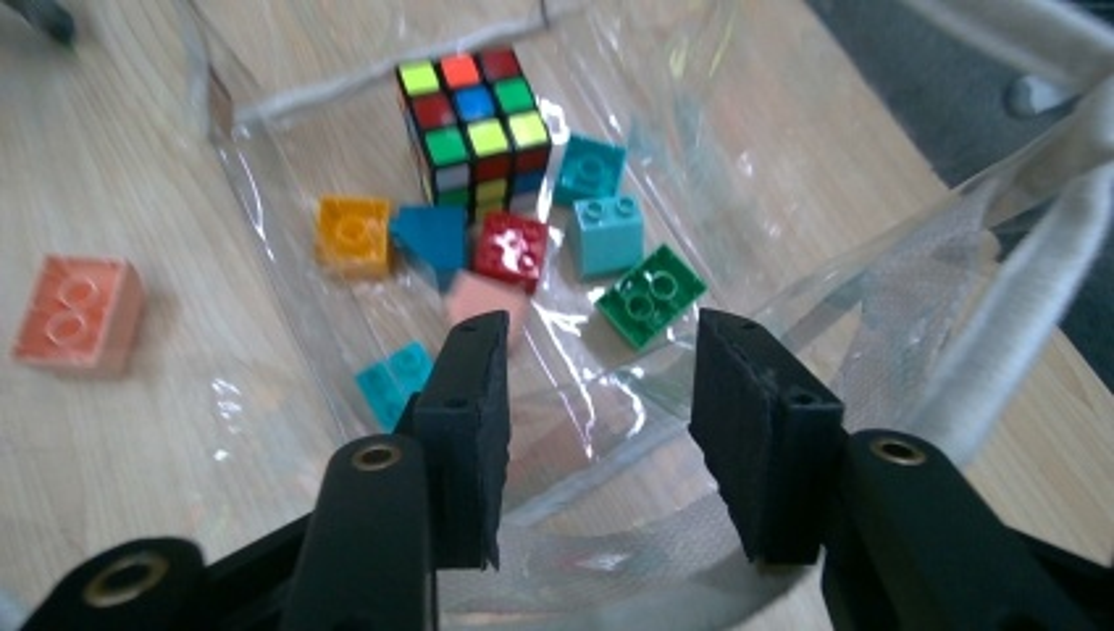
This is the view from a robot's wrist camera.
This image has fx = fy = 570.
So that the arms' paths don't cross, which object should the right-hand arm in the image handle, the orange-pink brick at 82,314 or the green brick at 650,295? the green brick
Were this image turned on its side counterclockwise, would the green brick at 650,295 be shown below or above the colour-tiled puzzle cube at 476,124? above
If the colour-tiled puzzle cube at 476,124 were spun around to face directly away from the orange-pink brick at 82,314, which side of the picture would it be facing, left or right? right
